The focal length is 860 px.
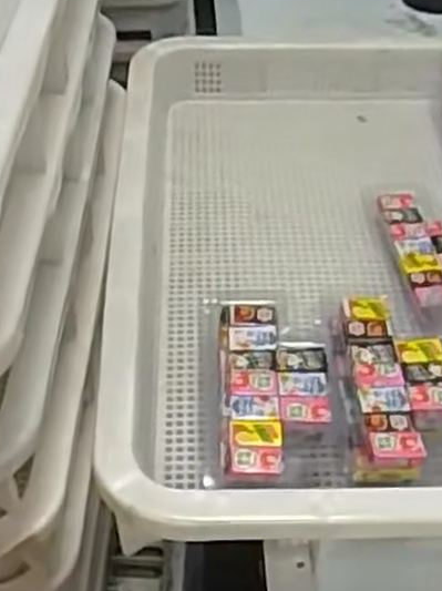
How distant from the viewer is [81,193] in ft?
1.82

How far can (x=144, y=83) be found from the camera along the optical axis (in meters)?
0.66

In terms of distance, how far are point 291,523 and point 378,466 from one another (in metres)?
0.06

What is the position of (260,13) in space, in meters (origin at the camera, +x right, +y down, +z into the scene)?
(0.046, -0.324, 1.024)

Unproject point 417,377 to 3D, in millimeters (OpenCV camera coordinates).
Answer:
(106, 45, 464)

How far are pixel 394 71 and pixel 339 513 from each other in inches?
18.74

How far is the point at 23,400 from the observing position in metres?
0.42

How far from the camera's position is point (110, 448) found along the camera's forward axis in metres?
0.43

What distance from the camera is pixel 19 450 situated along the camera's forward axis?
0.41 m

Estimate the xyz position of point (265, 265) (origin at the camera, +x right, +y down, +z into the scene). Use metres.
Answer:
(0.031, -0.020, 0.611)

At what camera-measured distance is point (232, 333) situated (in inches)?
18.99

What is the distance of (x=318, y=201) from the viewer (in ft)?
2.14

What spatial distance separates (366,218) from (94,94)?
0.703 feet

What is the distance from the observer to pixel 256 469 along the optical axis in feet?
1.36

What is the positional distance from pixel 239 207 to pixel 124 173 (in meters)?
0.10

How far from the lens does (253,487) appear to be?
0.41m
